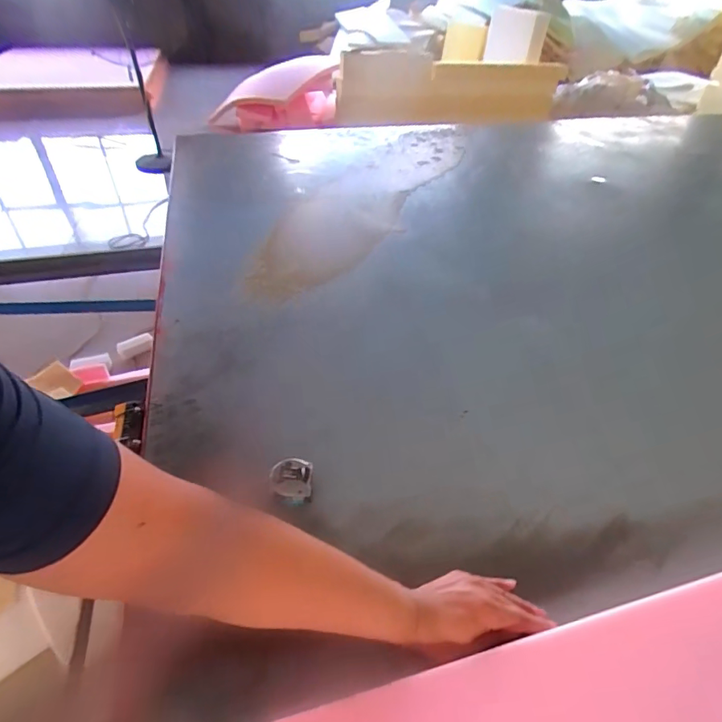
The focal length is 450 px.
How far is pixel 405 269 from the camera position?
3.467 ft

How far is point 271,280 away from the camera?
103.8cm

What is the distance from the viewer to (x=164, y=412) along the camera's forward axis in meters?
0.706

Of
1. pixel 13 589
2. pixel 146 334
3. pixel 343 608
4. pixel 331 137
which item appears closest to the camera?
pixel 343 608

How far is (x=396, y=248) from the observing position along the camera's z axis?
101.4 centimetres

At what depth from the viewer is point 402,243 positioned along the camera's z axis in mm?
1009

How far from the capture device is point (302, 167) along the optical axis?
163.0 cm

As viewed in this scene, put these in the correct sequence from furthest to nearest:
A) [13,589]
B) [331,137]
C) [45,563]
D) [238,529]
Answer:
[331,137]
[13,589]
[238,529]
[45,563]

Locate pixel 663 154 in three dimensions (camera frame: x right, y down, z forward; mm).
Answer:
(1111, -759, 1650)

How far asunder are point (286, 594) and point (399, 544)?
0.219 meters

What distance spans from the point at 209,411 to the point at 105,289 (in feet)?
2.755

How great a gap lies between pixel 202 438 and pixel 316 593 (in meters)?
0.351

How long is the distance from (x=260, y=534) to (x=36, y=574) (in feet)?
0.490

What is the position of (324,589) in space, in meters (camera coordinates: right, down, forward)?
(-0.032, 0.197, 0.388)

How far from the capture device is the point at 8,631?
103.7 centimetres

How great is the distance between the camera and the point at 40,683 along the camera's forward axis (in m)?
1.011

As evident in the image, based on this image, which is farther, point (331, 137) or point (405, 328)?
point (331, 137)

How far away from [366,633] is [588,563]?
0.300 meters

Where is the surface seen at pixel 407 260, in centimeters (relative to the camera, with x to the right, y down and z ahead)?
(10.7, -23.3, 103.9)

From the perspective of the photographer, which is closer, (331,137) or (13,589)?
(13,589)

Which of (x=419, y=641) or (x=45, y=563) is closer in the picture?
(x=45, y=563)

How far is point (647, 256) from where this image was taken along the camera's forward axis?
61.56 inches

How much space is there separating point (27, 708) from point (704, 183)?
8.012 feet
